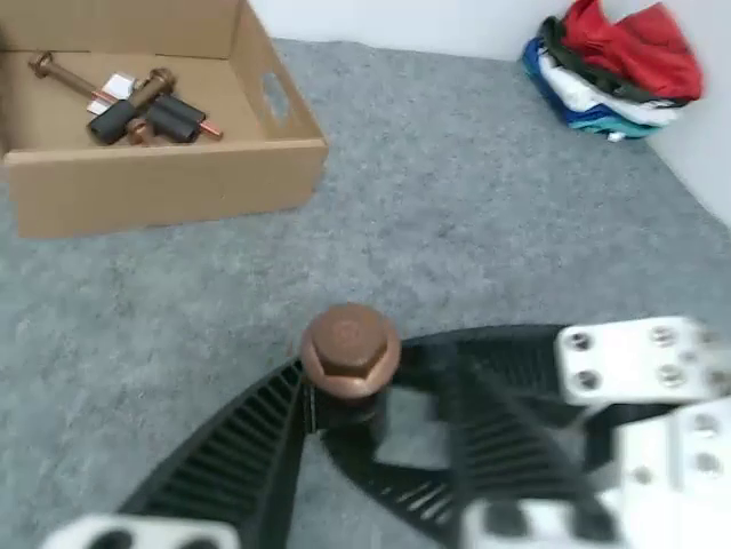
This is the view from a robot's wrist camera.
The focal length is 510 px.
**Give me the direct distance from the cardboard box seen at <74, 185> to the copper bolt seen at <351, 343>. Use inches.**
10 inches

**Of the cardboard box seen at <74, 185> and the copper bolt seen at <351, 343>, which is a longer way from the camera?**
The cardboard box

